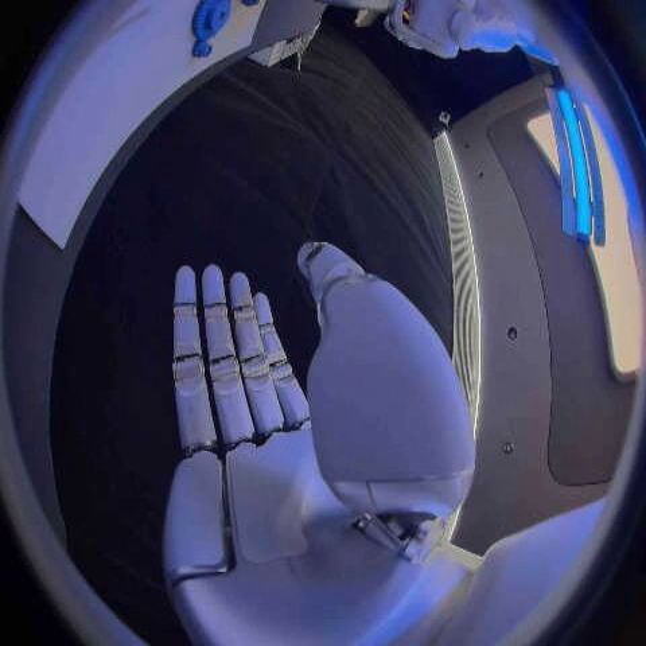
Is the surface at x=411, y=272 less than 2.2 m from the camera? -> Yep
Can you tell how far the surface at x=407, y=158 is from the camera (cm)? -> 121.2 cm
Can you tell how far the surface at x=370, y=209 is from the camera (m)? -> 0.859 m
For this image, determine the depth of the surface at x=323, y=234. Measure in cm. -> 68.2 cm
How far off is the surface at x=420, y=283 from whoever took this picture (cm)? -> 106.9 cm
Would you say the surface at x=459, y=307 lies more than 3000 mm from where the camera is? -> Nope
